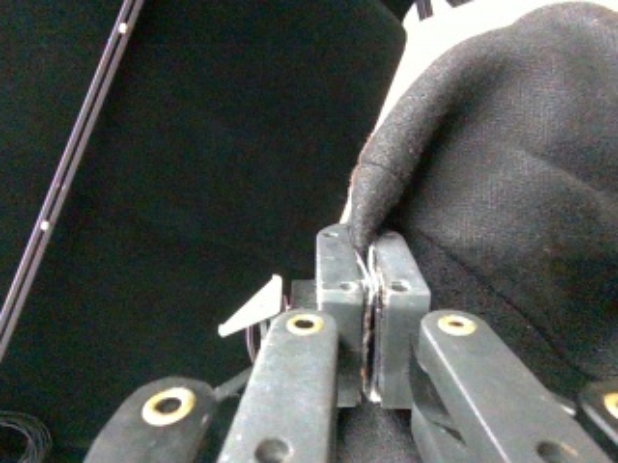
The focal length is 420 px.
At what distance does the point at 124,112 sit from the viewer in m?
1.11

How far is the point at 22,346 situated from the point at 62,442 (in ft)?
1.11

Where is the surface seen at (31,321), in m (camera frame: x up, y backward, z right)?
(-0.239, -1.128, -0.735)

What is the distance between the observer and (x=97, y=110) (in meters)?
1.06

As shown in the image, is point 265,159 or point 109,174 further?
point 265,159

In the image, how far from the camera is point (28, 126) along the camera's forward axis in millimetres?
1014

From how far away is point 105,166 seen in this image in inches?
43.98

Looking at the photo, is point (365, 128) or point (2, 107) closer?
point (2, 107)

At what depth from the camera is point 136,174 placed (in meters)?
1.15

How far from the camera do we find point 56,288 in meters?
1.13

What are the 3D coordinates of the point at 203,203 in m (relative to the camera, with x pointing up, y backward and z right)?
(0.083, -1.251, -0.310)

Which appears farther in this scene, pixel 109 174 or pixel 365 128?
pixel 365 128

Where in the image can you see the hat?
(578, 182)

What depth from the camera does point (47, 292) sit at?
1.13 metres

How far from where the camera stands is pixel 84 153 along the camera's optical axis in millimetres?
1087

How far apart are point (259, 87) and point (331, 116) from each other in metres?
0.26

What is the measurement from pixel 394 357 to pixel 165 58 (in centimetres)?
121.8

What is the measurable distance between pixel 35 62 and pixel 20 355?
2.482ft
